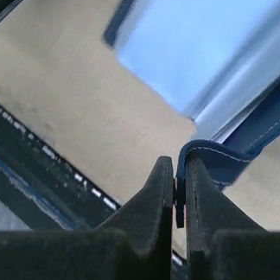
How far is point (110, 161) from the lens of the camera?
1.007 ft

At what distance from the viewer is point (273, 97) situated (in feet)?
0.645

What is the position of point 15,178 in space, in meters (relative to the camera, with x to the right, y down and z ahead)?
(-0.120, 0.037, 0.383)

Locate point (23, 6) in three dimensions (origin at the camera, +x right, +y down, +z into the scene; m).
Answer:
(-0.085, -0.099, 0.285)

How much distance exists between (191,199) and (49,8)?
0.220 m

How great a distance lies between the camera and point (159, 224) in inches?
3.24

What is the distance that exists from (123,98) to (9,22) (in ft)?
0.376

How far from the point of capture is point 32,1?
27.8cm

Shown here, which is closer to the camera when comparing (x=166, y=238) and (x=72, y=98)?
(x=166, y=238)

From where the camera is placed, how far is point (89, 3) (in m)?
0.251

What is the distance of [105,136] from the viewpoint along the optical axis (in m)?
0.298

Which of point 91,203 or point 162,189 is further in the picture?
point 91,203

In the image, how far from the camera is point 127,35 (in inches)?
8.90

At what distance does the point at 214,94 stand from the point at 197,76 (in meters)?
0.014

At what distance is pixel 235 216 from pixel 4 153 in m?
0.331

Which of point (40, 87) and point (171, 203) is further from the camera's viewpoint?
point (40, 87)

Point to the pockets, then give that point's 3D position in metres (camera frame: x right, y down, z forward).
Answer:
(217, 42), at (0.042, -0.053, 0.198)

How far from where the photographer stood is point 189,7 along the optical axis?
19.7 centimetres
